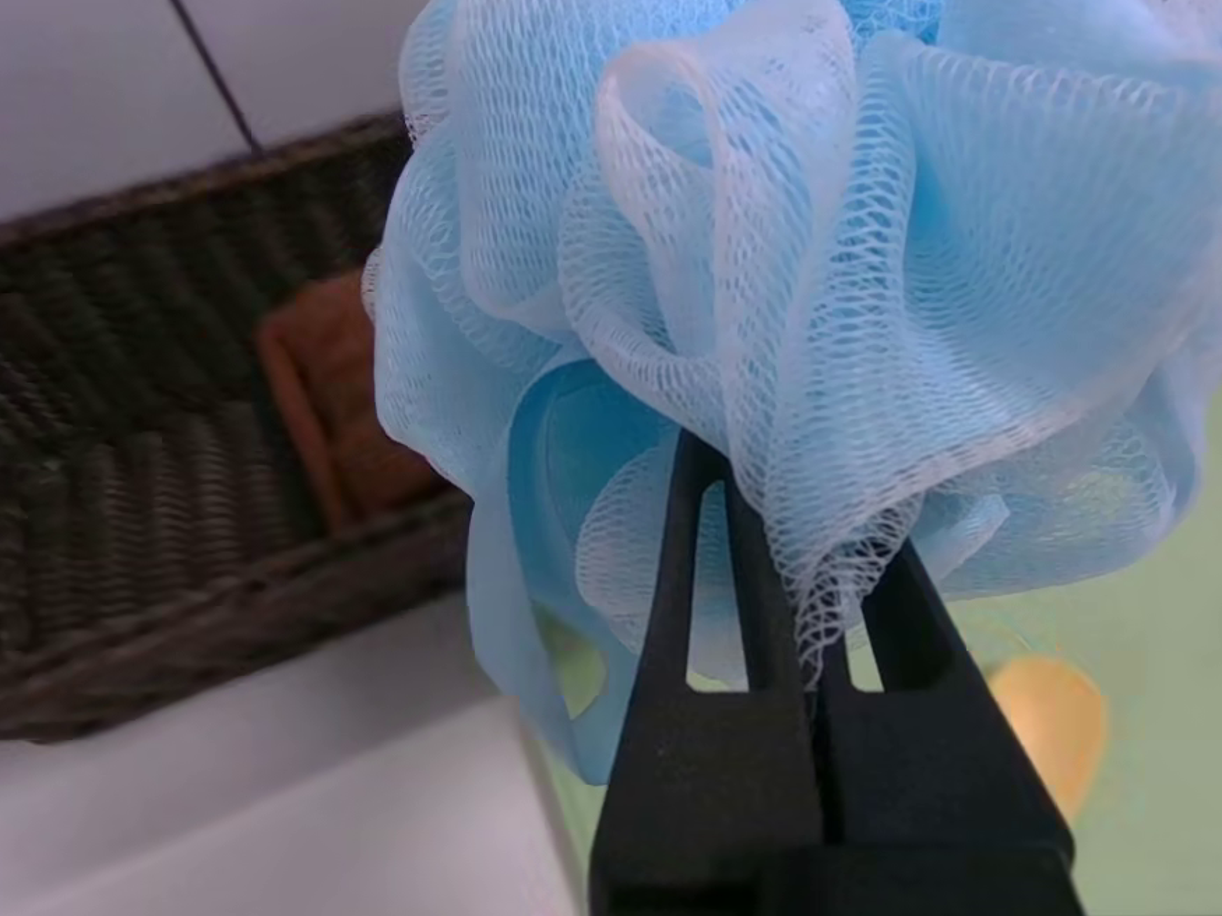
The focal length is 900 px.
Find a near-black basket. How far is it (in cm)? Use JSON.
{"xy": [127, 634], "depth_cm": 24.9}
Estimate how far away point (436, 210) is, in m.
0.160
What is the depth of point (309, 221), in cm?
37.0
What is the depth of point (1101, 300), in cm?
11.9
